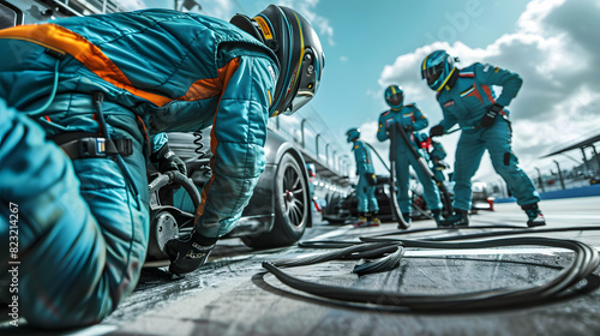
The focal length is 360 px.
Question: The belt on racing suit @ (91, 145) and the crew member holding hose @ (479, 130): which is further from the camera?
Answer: crew member holding hose

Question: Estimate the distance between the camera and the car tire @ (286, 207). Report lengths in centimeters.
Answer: 240

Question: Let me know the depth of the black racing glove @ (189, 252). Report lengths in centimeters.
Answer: 132

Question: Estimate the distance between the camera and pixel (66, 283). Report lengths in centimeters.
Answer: 86

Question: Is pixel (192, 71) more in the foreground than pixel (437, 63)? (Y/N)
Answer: Y

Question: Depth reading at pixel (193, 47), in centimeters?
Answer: 121

